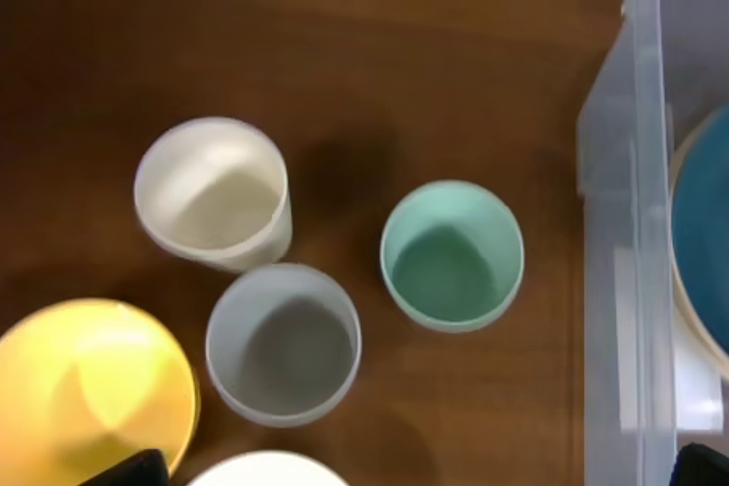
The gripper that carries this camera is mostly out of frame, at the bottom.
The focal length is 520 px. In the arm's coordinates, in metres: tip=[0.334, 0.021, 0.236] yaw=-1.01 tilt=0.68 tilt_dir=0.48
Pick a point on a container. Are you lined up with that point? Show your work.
Container: at (700, 49)
Going straight down, the gripper lands at: (400, 425)
Offset right in the image ≈ 0.234 m
Offset up in the image ≈ 0.290 m
Image right, in the arm's axes = (cos(yaw), sin(yaw)) = (cos(-1.01), sin(-1.01)) = (0.532, -0.847)
Image up, in the arm's axes = (-sin(yaw), cos(yaw)) = (0.847, 0.532)
Move = offset right × image right + offset up × image up = 0.234 × (0.532, -0.847) + 0.290 × (0.847, 0.532) = (0.370, -0.044) m
Goal = tip + move = (0.334, 0.021) + (0.370, -0.044) = (0.704, -0.023) m
Length of the move = √(0.370² + (-0.044)²) = 0.373 m
Lined up (within 0.02 m)? 0.373 ≥ 0.02, so no
